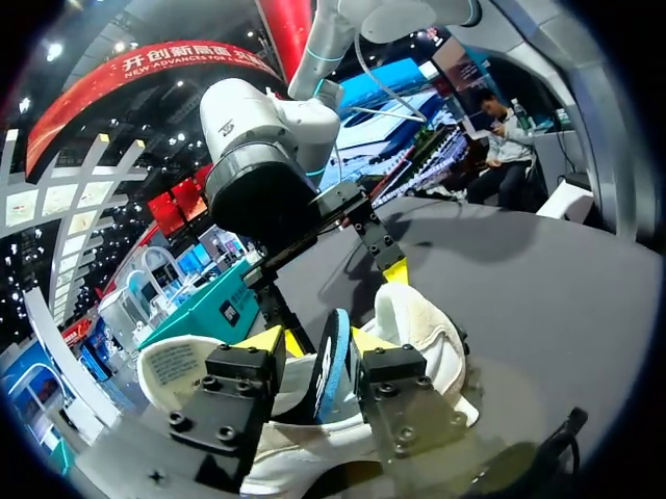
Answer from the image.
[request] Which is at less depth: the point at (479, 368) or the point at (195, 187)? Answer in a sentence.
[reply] For the point at (479, 368) versus the point at (195, 187), closer to the camera is the point at (479, 368).
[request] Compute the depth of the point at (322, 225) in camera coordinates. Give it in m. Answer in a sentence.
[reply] Seen from the camera, the point at (322, 225) lies at a depth of 0.18 m.
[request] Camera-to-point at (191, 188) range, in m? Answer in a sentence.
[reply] In this image, the depth of the point at (191, 188) is roughly 5.72 m.
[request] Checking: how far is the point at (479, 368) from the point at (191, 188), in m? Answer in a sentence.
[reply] A straight line from the point at (479, 368) to the point at (191, 188) would be 7.28 m long.
